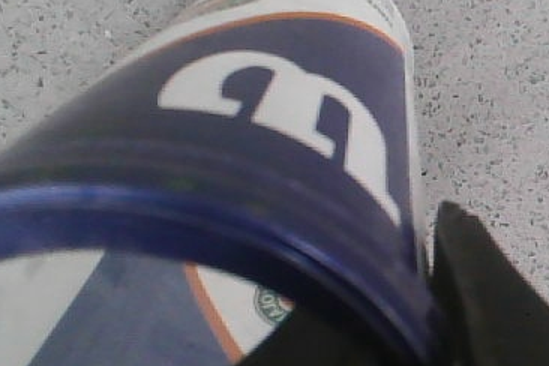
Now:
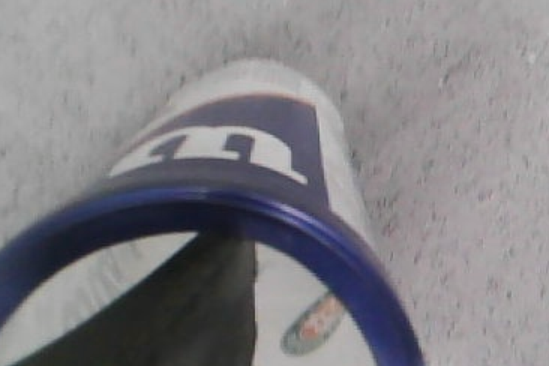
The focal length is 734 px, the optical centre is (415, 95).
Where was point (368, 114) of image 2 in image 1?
out of view
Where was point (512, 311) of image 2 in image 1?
out of view
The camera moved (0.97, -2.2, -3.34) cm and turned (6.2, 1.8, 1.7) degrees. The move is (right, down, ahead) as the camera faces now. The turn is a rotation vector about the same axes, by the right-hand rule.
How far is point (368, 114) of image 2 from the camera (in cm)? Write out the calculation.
In image 1: out of view, so can't triangulate
Depth by eye: about 34.4 cm
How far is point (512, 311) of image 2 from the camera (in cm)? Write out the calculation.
In image 1: out of view, so can't triangulate
Depth by eye: about 33.2 cm
